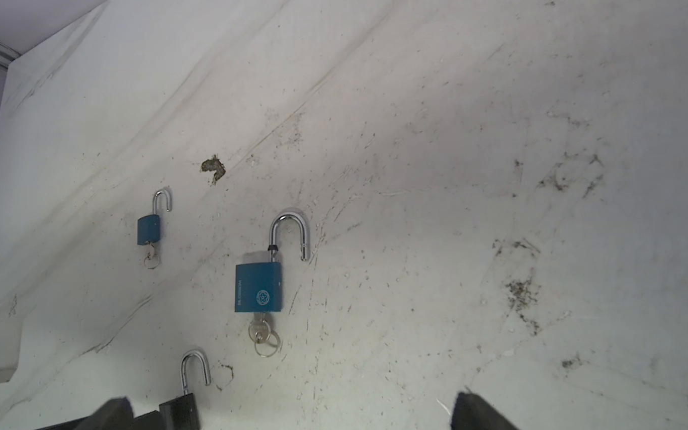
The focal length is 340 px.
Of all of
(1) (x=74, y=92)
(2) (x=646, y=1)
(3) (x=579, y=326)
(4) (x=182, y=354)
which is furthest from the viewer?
(1) (x=74, y=92)

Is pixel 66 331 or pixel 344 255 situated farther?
pixel 66 331

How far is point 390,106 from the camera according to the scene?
9.97 inches

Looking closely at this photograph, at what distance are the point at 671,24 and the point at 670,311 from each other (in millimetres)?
137

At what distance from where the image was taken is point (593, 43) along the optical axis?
0.715ft

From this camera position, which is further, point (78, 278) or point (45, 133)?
point (45, 133)

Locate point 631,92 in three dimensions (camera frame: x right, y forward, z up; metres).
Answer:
(0.148, 0.207, 0.060)

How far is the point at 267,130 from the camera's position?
0.947ft

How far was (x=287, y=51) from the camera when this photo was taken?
11.73 inches

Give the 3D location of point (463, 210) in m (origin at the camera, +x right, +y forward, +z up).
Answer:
(0.071, 0.222, 0.002)

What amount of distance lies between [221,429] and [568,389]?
8.87 inches

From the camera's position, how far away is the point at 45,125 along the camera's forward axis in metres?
0.441

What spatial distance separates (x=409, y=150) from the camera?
242 mm

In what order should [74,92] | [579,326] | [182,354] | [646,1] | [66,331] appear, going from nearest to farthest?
[579,326], [646,1], [182,354], [66,331], [74,92]

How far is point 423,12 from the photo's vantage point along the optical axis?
0.259m

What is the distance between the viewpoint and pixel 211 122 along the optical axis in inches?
12.42

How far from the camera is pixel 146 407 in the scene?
277 mm

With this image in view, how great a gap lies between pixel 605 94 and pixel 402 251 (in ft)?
0.438

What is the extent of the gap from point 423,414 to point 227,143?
25.0 cm

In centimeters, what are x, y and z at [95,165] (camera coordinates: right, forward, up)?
(-30.8, 37.6, 5.8)

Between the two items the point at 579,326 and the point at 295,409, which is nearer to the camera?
the point at 579,326

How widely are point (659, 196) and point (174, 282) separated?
331mm

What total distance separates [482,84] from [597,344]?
15.0cm
